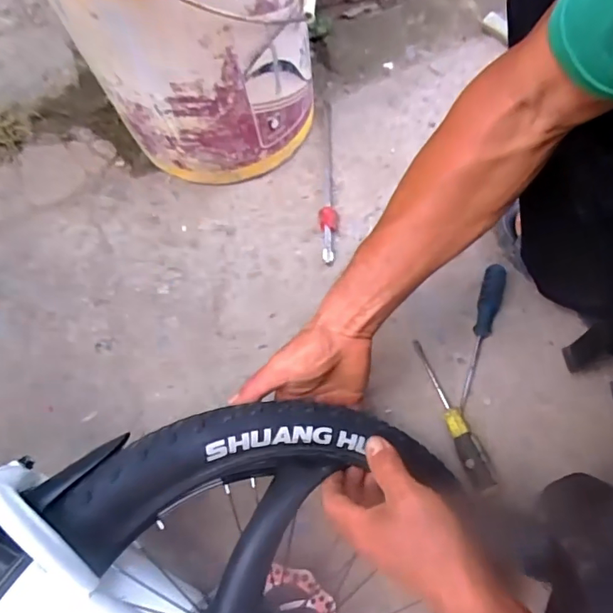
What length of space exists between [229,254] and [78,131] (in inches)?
12.28

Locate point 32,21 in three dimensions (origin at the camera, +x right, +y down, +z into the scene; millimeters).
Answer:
(-444, -466, 904)

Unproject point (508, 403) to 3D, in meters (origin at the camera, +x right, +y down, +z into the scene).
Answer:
(0.248, 0.120, 0.575)

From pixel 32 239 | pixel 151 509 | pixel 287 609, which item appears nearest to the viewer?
pixel 151 509

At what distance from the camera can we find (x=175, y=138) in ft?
2.158

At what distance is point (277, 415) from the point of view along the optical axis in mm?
423

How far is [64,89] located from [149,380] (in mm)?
507

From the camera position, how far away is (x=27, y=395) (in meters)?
0.632

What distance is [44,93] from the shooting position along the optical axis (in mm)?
824

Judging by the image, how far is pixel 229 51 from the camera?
0.553 meters

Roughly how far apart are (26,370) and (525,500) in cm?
61.0

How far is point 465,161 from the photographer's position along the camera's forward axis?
14.01 inches

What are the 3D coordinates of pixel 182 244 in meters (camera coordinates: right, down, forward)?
(-0.164, -0.082, 0.702)

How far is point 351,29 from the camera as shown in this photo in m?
0.867

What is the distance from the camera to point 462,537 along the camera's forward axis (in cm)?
31.1

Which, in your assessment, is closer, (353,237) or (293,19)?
(293,19)

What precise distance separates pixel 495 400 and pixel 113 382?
1.527 ft

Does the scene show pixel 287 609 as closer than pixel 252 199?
Yes

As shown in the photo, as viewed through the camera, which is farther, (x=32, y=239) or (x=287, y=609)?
(x=32, y=239)

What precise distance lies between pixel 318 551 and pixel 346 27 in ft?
2.704

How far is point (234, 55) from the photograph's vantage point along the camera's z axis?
0.558 metres

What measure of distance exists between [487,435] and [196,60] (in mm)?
524

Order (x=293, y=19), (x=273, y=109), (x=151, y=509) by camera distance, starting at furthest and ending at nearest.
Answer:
1. (x=273, y=109)
2. (x=293, y=19)
3. (x=151, y=509)
